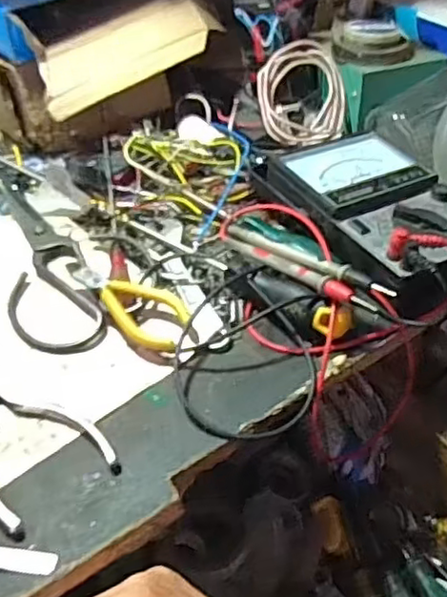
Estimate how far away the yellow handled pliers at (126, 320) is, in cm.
43.6
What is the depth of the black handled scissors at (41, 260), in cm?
48.2
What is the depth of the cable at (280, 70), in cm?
62.0
